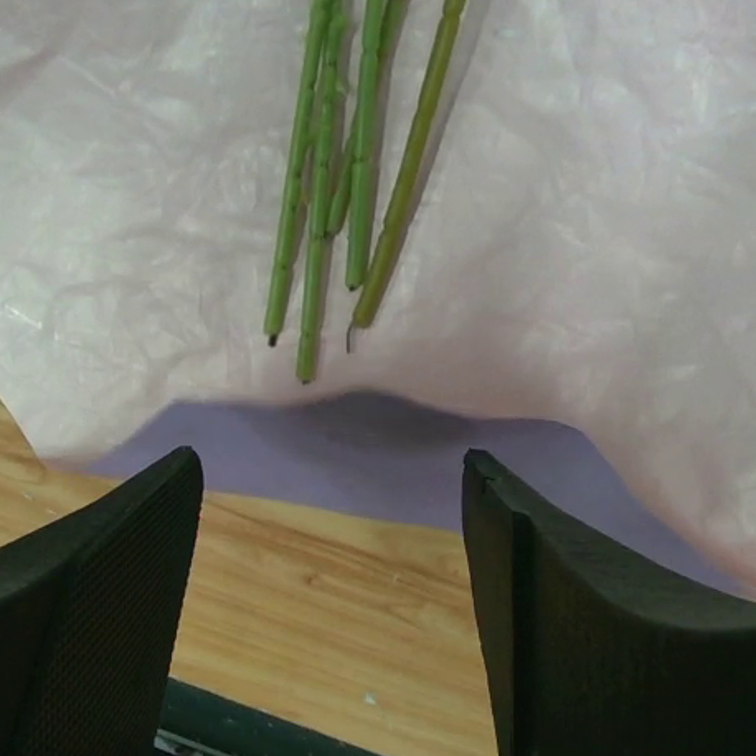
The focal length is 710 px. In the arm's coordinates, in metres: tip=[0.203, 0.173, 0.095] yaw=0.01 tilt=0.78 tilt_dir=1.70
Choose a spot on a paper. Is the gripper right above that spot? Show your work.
Paper: at (733, 274)
Where the gripper would land: (372, 413)
Offset right in the picture ≈ 0.107 m
Offset up in the picture ≈ 0.043 m
Picture right, in the arm's axes = (cos(yaw), sin(yaw)) = (cos(0.01), sin(0.01)) = (1.000, 0.010)
Picture up, in the arm's axes = (-sin(yaw), cos(yaw)) = (-0.010, 1.000)
Move = offset right × picture right + offset up × picture up = 0.107 × (1.000, 0.010) + 0.043 × (-0.010, 1.000) = (0.107, 0.044) m
Goal = tip + move = (0.203, 0.173) + (0.107, 0.044) = (0.310, 0.217) m
Distance to move = √(0.107² + 0.044²) = 0.116 m
Lined up (within 0.02 m)? 0.116 ≥ 0.02, so no
